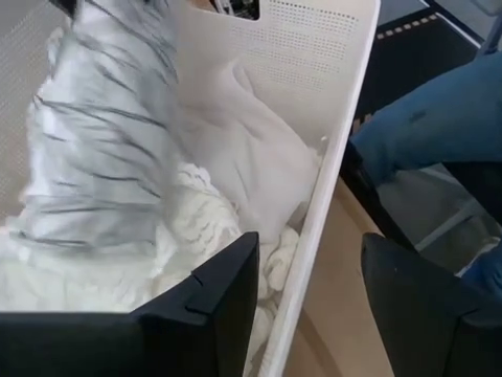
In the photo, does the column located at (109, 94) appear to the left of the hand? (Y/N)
Y

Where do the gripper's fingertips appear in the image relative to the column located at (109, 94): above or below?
below

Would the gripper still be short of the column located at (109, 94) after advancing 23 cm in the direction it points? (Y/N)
N

